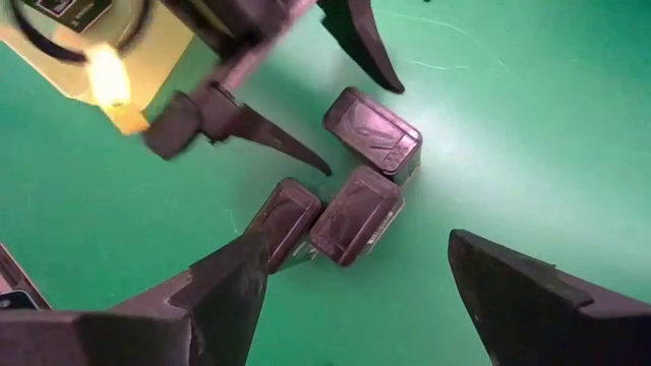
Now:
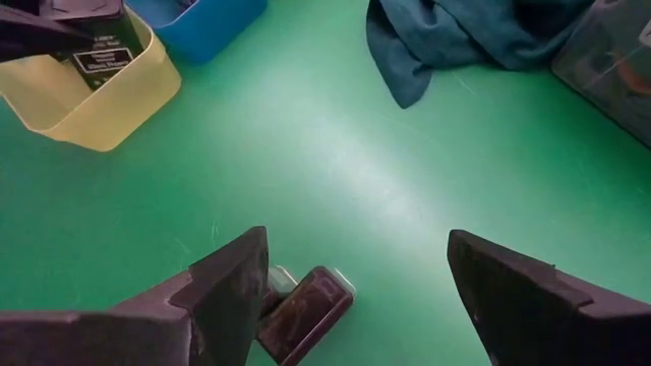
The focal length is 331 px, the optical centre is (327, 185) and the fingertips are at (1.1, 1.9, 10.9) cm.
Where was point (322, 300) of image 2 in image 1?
[369, 197]
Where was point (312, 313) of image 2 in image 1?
[360, 213]
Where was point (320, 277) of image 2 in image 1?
[363, 175]
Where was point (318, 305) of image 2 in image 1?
[366, 203]
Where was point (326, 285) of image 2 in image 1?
[371, 181]
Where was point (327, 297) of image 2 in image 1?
[374, 192]
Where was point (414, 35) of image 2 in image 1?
out of view
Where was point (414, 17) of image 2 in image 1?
out of view
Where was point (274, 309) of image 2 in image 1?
[321, 214]
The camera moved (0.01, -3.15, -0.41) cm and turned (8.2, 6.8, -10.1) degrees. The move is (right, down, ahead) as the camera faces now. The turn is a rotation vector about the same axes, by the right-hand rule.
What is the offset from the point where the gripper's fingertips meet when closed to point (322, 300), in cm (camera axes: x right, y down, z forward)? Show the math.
Match in image 1: (369, 197)
Lens distortion: small
Corrected for the turn = (369, 197) rotated by (-8.2, -6.8, 10.1) degrees = (323, 248)
Disparity in y = 248 - 300 = -52 px
Pixels from centre = 248 - 185 = 63 px
Depth = (focal length · move down - pixels from centre · move ahead) / disparity = (331 · (-3.15) - 63 · (-0.41)) / (-52) = (-1042.65 - (-25.83)) / (-52) = -1016.82 / (-52) = 19.6 cm
Right of the camera = (x - centre x) · depth / focal length = (322 - 327) · 19.6 / 331 = -0.3 cm
Down from the camera = (y - centre y) · depth / focal length = (300 - 185) · 19.6 / 331 = 6.8 cm
From the fingertips = (right, down, depth) - fingertips = (-0.3, 6.8, 19.6) - (1.1, 1.9, 10.9) = (-1.4, 4.9, 8.7) cm
If I closed now, would that point be between the fingertips? no
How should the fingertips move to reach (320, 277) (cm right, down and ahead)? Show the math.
Match in image 1: (363, 175)
Lens distortion: small
Corrected for the turn = (363, 175) rotated by (-8.2, -6.8, 10.1) degrees = (321, 225)
Disparity in y = 225 - 277 = -52 px
Pixels from centre = 225 - 185 = 40 px
Depth = (focal length · move down - pixels from centre · move ahead) / disparity = (331 · (-3.15) - 40 · (-0.41)) / (-52) = (-1042.65 - (-16.4)) / (-52) = -1026.25 / (-52) = 19.7 cm
Right of the camera = (x - centre x) · depth / focal length = (320 - 327) · 19.7 / 331 = -0.4 cm
Down from the camera = (y - centre y) · depth / focal length = (277 - 185) · 19.7 / 331 = 5.5 cm
From the fingertips = (right, down, depth) - fingertips = (-0.4, 5.5, 19.7) - (1.1, 1.9, 10.9) = (-1.5, 3.6, 8.8) cm
If I closed now, would that point be between the fingertips? no
